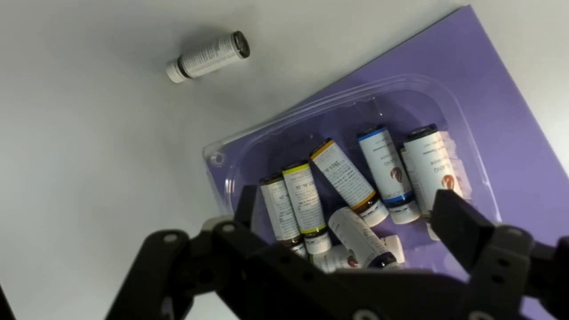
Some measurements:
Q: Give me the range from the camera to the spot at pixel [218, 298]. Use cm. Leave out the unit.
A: 33.5
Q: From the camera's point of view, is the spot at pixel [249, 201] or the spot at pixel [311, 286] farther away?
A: spot at pixel [249, 201]
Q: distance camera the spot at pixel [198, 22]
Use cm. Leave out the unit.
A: 31.1
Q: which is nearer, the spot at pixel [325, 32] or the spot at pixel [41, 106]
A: spot at pixel [325, 32]
